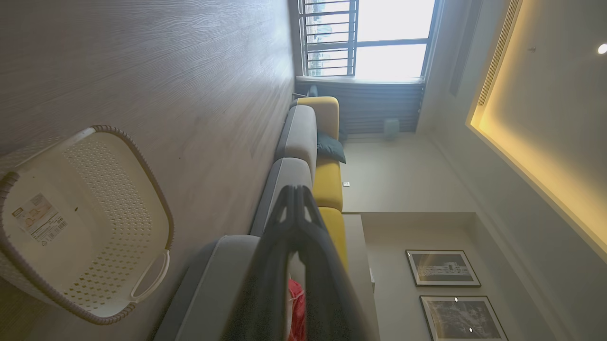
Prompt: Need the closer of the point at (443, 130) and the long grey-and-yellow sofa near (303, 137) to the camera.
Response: long grey-and-yellow sofa near (303, 137)

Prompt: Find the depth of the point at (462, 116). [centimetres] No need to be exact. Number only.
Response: 354

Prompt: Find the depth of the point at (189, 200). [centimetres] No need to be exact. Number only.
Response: 84

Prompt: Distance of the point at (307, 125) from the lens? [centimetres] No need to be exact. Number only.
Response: 254

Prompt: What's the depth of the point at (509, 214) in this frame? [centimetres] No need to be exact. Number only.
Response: 259

